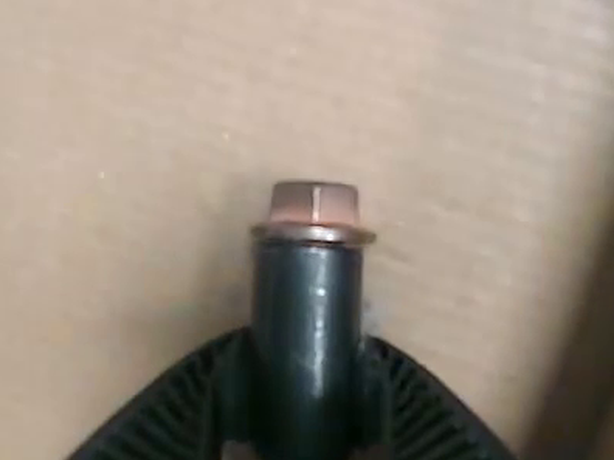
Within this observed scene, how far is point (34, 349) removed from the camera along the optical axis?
0.188 meters

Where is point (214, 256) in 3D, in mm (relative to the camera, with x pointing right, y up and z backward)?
(-22, -6, -165)

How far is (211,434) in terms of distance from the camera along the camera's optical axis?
0.102m

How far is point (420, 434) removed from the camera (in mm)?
100

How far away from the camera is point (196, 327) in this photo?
6.64 inches

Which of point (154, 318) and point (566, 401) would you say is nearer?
point (566, 401)

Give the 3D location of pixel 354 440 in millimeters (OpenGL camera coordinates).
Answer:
(8, -36, -120)

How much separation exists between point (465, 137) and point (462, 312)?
0.119 feet

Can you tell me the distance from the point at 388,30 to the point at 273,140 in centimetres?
3.5

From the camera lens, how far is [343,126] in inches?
5.92

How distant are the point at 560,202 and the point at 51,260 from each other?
0.410ft

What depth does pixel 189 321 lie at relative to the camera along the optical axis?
0.169m

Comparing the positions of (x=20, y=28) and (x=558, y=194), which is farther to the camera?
(x=20, y=28)

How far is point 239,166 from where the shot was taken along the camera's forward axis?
16.0 cm

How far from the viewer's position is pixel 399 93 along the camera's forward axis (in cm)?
14.5

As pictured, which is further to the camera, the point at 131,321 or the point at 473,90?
the point at 131,321

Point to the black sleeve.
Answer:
(310, 315)
